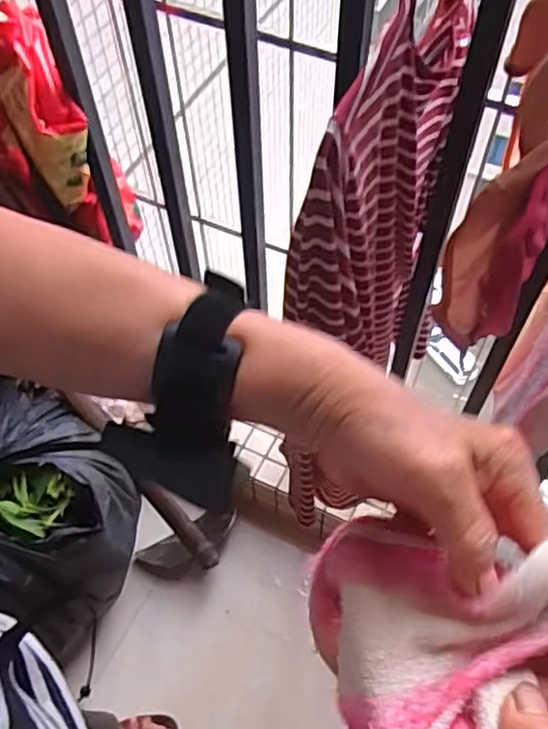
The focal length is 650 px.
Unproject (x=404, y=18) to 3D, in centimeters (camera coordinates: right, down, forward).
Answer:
(9.0, -23.0, 48.9)

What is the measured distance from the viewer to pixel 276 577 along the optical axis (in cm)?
125.4

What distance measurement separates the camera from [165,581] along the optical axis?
1247 mm

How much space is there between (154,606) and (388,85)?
3.390 ft

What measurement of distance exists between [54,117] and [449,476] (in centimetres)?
81.2

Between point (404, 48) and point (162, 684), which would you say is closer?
point (404, 48)

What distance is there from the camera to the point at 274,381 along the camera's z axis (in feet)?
0.92

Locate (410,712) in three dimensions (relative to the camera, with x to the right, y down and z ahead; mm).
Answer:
(52, 134, 230)

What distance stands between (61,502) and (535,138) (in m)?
0.79

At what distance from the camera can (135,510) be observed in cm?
109.3

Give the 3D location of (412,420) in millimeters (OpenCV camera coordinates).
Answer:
(55, 24, 255)

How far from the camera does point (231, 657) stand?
1.17 meters

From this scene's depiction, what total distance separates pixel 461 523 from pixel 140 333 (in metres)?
0.16

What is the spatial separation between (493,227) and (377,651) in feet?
1.35

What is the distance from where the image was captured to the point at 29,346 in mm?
292

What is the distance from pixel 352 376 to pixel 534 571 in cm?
10.4

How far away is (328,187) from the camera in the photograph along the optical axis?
0.46 meters

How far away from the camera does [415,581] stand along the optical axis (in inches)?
10.79

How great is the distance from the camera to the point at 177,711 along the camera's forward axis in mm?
1105

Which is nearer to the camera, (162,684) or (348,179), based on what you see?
(348,179)
